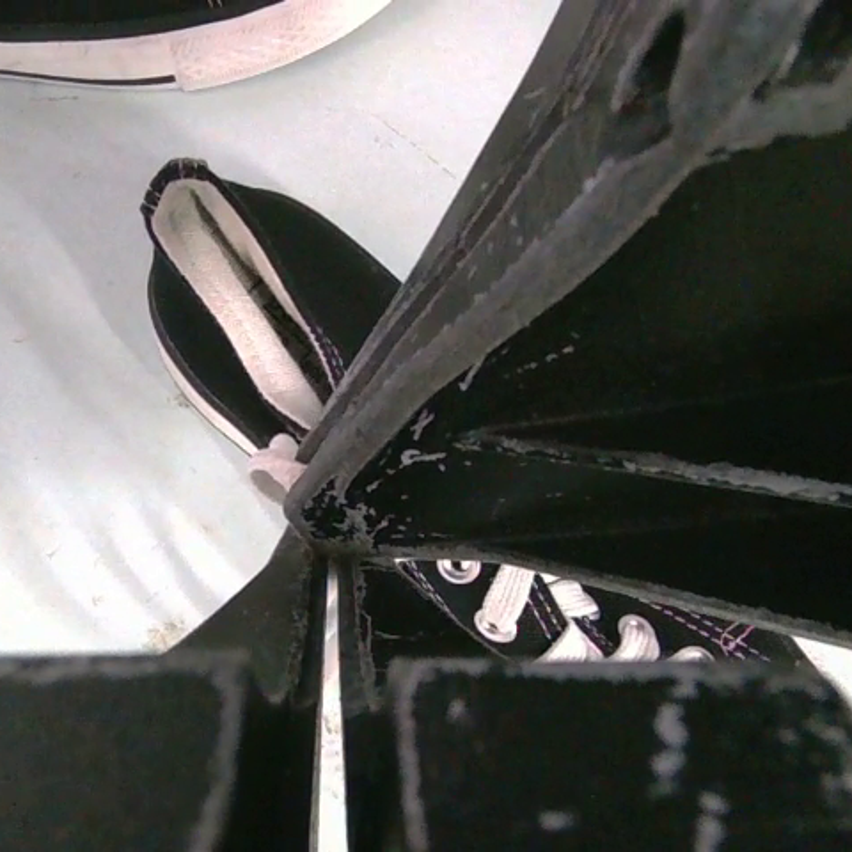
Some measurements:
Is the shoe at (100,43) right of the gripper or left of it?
left

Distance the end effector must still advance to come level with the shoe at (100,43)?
0.148m

